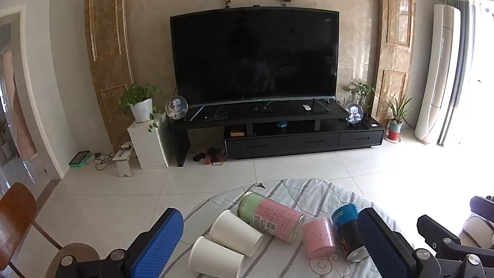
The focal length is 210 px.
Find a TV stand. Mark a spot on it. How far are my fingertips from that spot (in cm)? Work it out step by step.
Where the fingertips would meet: pixel (268, 203), depth ≈ 13.1 cm
TV stand: pixel (319, 129), depth ≈ 186.6 cm
Ahead = object depth - fingertip depth = 186.6 - 13.1 = 173.5 cm
Right of the fingertips ≈ 46.6 cm
Down from the fingertips ≈ -20.7 cm
Total distance = √(ahead² + right² + down²) = √(173.5² + 46.6² + (-20.7)²) = 180.8 cm
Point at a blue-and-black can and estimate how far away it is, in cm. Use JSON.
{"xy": [346, 216], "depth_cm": 39.2}
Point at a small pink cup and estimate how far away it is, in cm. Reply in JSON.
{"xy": [317, 237], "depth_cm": 35.8}
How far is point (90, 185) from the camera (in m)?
1.525
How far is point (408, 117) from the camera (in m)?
2.309
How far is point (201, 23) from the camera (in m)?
1.398
